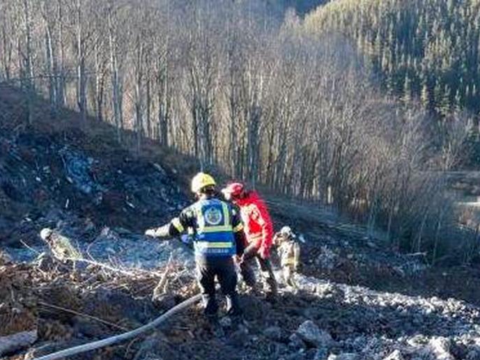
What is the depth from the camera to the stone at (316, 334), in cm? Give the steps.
Opposite edges: (300, 323), (330, 345)
Physical size across the line of sight ≈ 36.9 cm
Apparent size = √((330 - 300)² + (345 - 323)²) = 37 px
Focal length ≈ 730 px
Depth = focal length × physical size / apparent size = 730 × 36.9 / 37 = 728.0 cm
